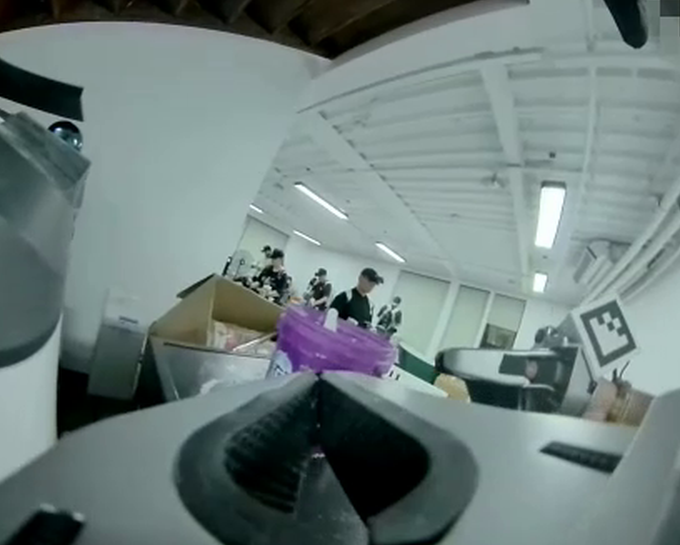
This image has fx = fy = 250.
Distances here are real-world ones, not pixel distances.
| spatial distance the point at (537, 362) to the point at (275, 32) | 1.718 m |
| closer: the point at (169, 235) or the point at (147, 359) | the point at (147, 359) |
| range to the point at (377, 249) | 5.181 m |
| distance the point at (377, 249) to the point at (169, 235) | 4.426 m |
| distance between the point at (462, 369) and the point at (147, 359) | 0.447 m |
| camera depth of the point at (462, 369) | 0.213 m |
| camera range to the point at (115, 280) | 0.926 m |
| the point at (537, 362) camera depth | 0.185 m |
